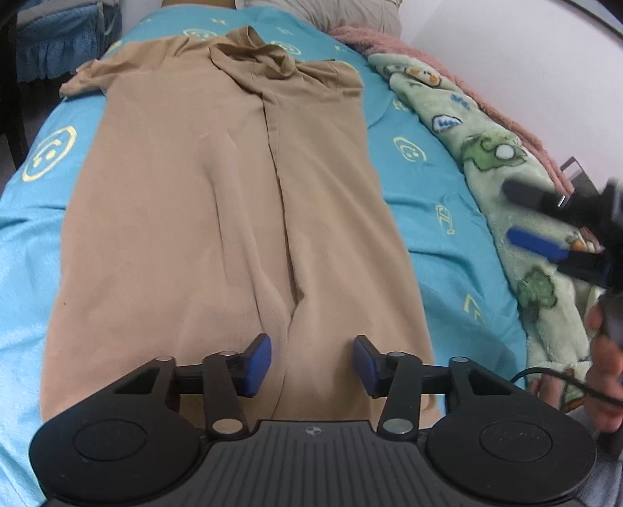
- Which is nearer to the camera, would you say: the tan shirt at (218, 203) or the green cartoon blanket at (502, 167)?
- The tan shirt
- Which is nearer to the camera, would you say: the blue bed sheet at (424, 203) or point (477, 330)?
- Point (477, 330)
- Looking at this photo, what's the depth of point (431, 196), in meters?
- 0.439 m
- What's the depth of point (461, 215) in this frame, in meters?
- 0.446 m
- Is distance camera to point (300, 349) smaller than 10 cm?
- No
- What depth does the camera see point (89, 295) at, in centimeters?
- 13.1 cm
